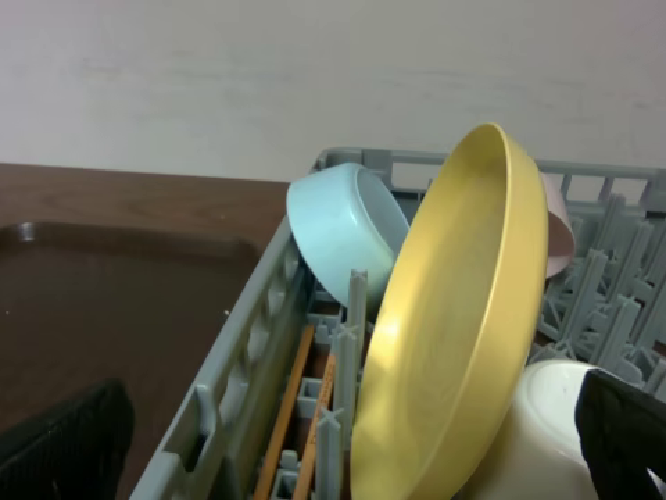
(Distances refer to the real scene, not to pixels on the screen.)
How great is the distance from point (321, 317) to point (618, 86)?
44.4 centimetres

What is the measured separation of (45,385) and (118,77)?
0.42 metres

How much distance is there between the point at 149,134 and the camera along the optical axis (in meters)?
0.61

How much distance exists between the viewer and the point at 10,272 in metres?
0.43

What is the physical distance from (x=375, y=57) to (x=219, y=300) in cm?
33.4

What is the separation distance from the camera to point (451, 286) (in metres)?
0.26

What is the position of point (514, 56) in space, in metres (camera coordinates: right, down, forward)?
(0.207, -0.221, 0.506)

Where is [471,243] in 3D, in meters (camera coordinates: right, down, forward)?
(0.076, -0.003, 0.246)

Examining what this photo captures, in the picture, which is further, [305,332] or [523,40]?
[523,40]

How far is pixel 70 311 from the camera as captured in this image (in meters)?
0.38

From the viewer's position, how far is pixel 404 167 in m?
0.48

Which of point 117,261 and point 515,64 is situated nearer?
point 117,261

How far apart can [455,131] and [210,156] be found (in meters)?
0.33

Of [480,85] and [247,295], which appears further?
[480,85]

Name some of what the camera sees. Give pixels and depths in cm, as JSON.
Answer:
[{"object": "yellow plate", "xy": [446, 320], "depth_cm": 24.9}, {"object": "large dark brown serving tray", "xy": [45, 306], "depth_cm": 38.6}]

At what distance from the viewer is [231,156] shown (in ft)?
2.01

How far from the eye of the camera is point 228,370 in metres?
0.21

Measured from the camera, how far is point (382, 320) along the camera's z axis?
11.42 inches
